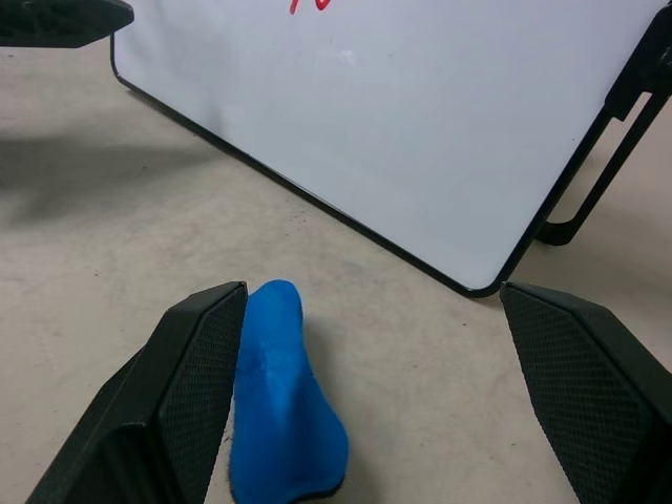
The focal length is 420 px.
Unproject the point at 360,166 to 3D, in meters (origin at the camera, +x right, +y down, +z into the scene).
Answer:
(0.015, -0.042, 0.207)

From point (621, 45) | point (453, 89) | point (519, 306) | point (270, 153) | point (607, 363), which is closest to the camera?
point (607, 363)

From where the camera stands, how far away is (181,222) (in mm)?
207

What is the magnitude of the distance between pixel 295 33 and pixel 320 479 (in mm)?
193

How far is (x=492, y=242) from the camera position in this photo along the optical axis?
0.595ft

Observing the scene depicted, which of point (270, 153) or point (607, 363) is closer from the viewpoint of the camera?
point (607, 363)

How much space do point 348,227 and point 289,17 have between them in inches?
4.28

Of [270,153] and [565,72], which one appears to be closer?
[565,72]

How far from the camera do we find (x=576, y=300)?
0.262ft

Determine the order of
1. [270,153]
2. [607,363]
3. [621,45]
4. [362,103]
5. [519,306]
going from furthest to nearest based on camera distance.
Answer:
[270,153] → [362,103] → [621,45] → [519,306] → [607,363]

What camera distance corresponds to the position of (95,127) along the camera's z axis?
0.26 m

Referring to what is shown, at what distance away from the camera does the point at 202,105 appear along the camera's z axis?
10.09 inches

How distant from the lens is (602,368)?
0.218ft

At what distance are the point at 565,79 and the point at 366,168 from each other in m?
0.09

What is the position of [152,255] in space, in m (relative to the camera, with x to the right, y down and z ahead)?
(-0.080, 0.002, 0.187)

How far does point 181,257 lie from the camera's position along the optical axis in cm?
19.0

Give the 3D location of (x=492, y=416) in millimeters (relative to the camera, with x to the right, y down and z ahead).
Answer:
(62, 63, 157)

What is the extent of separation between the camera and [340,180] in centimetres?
21.7

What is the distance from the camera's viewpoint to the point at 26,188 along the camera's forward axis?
0.20 m

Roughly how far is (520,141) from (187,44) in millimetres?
199

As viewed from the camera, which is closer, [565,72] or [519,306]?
[519,306]

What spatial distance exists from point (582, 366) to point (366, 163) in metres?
0.15

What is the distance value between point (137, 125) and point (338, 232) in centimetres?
15.5
